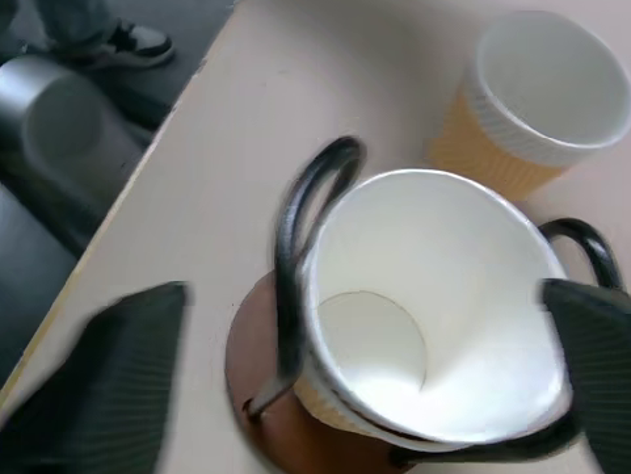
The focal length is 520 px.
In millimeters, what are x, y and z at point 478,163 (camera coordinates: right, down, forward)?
(75, -34, 240)

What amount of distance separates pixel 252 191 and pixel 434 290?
0.108 meters

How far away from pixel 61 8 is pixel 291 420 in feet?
3.647

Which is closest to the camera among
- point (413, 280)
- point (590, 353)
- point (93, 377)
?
point (93, 377)

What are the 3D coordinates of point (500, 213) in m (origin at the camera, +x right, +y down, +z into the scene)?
(0.055, -0.007, 0.153)

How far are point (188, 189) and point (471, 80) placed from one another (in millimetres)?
140

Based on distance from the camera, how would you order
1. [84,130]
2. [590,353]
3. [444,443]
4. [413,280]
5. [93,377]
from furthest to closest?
1. [84,130]
2. [413,280]
3. [444,443]
4. [590,353]
5. [93,377]

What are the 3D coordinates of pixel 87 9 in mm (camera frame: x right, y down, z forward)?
(-480, -477, 1079)

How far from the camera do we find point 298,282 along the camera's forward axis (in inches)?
5.11

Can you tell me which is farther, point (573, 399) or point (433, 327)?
point (433, 327)

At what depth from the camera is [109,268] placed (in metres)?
0.232

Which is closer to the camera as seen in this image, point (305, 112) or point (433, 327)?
point (433, 327)

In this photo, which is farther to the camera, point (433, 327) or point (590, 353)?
point (433, 327)

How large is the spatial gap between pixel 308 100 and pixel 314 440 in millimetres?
177

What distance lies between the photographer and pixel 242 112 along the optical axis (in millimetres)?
278

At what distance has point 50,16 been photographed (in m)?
1.056

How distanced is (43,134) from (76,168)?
37 millimetres

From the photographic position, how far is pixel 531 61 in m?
0.234

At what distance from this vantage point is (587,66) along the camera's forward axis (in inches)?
8.95

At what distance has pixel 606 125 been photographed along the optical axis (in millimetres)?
213

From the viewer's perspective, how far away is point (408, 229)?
17.6 cm

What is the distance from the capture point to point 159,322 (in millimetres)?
85

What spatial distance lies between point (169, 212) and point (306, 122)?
0.088 meters
